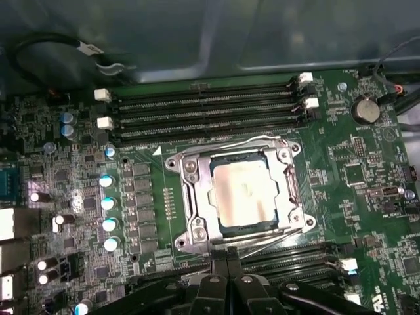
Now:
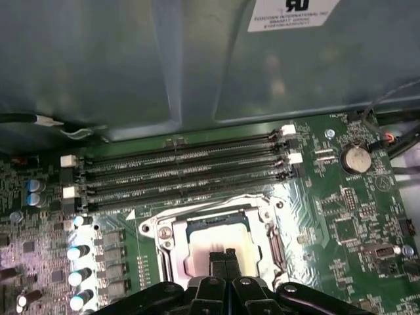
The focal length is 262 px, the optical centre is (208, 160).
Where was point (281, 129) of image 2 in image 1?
[299, 77]
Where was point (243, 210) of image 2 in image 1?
[262, 150]
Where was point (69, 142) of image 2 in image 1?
[99, 80]
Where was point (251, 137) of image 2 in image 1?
[270, 85]
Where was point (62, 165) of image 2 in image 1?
[96, 97]
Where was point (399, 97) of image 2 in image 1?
[408, 55]
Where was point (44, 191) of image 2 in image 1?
[75, 125]
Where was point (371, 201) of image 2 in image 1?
[378, 150]
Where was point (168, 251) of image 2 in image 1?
[193, 183]
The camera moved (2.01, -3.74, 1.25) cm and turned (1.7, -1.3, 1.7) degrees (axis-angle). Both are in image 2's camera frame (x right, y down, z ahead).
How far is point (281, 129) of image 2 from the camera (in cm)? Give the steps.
Same point in image 1: (299, 77)
Lens distortion: small
Corrected for the turn = (299, 77) rotated by (-1.7, 1.3, -1.7) degrees = (302, 82)
Disparity in y = 82 − 129 = -47 px
Pixels from centre = 82 − 160 = -78 px
Depth = (focal length × move down − pixels from centre × move ahead) / disparity = (262 × (-3.74) − (-78) × 1.25) / (-47) = (-979.88 − (-97.5)) / (-47) = -882.38 / (-47) = 18.8 cm
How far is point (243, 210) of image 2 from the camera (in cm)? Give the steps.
Same point in image 1: (262, 150)
Lens distortion: small
Corrected for the turn = (262, 150) rotated by (-1.7, 1.3, -1.7) degrees = (268, 156)
Disparity in y = 156 − 210 = -54 px
Pixels from centre = 156 − 160 = -4 px
Depth = (focal length × move down − pixels from centre × move ahead) / disparity = (262 × (-3.74) − (-4) × 1.25) / (-54) = (-979.88 − (-5)) / (-54) = -974.88 / (-54) = 18.1 cm
